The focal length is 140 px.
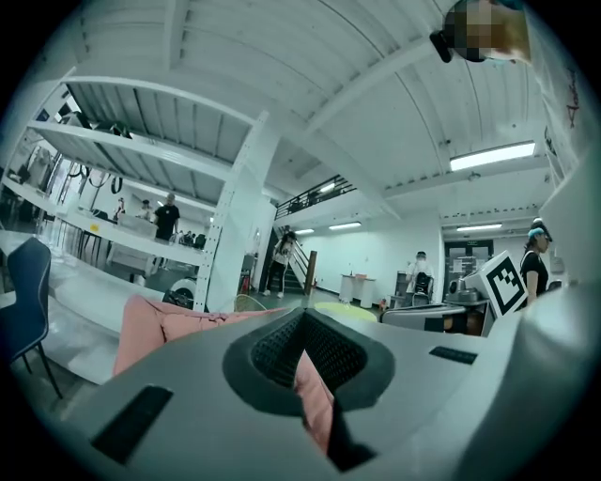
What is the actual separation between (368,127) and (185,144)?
2.08 metres

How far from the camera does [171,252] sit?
47.9cm

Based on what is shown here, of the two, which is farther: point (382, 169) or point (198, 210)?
point (198, 210)

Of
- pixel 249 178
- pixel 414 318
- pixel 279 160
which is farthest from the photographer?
pixel 279 160

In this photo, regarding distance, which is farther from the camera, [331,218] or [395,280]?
[331,218]

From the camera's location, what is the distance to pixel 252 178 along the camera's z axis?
1152mm

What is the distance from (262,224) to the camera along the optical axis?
363.0cm

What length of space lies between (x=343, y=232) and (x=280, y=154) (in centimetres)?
415.3

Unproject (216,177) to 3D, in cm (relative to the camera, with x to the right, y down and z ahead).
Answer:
(-42.3, -30.4, 60.2)

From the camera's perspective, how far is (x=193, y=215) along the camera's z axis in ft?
15.43

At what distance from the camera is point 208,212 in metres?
4.99

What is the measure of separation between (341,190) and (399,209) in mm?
1848

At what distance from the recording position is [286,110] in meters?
1.41

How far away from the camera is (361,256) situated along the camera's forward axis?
4.12 m

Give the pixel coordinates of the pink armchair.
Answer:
(160, 324)

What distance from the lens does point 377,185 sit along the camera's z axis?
2549mm

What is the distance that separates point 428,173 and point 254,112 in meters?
2.81

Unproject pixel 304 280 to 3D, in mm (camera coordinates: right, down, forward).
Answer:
(67, 1294, 4284)
